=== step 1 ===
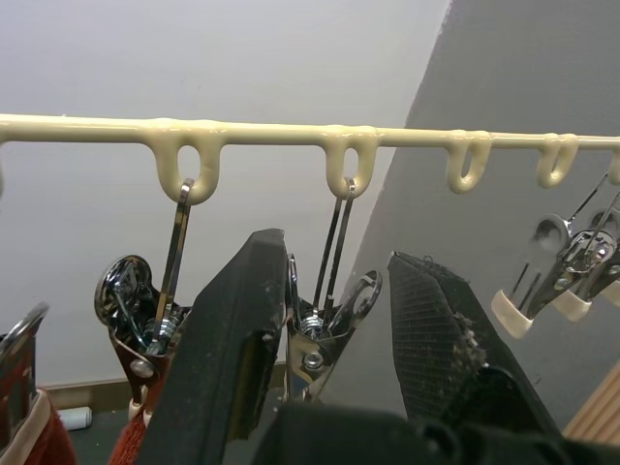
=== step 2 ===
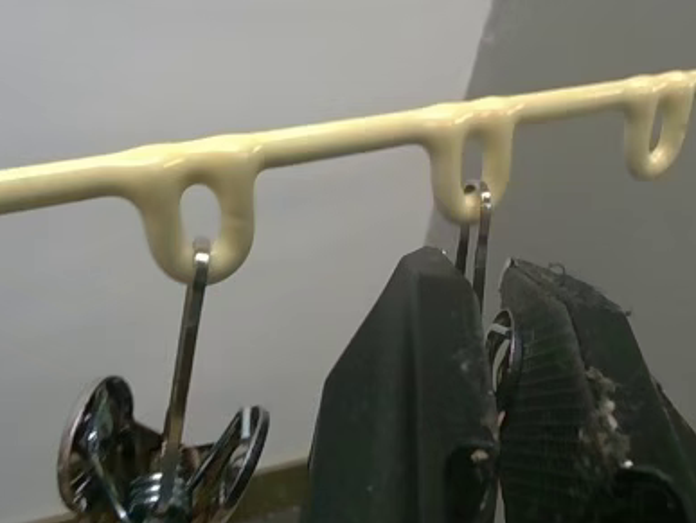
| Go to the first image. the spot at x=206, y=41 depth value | 51.4cm |
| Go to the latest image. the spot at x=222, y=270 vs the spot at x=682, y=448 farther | the spot at x=222, y=270 |
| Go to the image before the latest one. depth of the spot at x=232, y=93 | 56.3cm |
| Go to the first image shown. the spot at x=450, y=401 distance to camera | 6.5cm |
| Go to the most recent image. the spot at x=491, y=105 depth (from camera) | 11.5cm |
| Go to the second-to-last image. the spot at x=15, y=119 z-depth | 8.5cm |
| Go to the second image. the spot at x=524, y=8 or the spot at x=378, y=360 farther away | the spot at x=524, y=8 |
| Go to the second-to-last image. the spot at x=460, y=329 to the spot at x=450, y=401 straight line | 1.2cm |
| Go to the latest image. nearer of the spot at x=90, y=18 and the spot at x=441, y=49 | the spot at x=90, y=18 |
